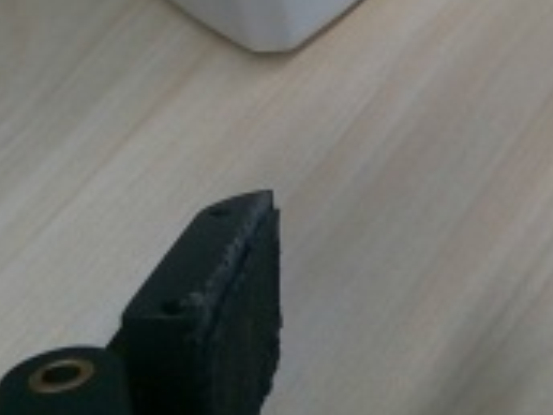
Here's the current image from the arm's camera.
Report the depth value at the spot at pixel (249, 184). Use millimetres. 180 mm from the camera.
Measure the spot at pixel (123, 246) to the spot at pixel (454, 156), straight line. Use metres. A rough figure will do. Close to 0.08 m.
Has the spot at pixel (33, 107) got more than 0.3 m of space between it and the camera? No.
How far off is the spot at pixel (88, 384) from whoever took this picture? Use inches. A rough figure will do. About 3 in.
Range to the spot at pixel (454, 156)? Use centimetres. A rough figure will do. Roughly 17 cm.
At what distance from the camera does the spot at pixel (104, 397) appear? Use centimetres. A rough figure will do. Close to 7 cm.
